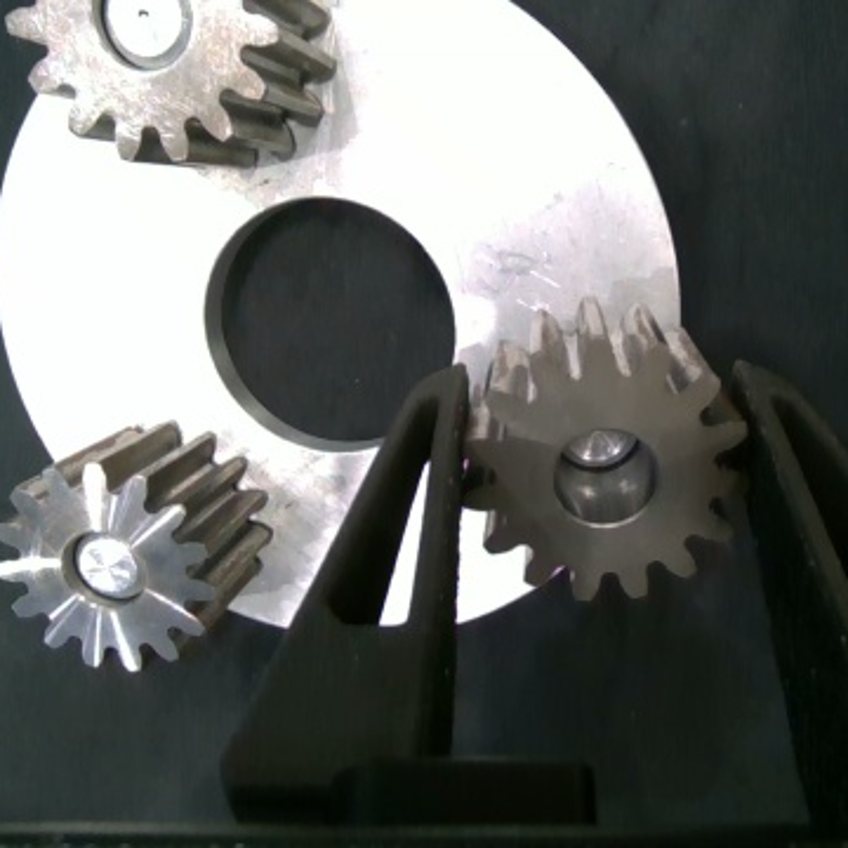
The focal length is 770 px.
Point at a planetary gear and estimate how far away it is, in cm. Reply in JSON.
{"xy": [606, 425], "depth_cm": 10.7}
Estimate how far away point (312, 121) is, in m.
0.137
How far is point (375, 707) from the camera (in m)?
0.069
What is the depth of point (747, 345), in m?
0.152
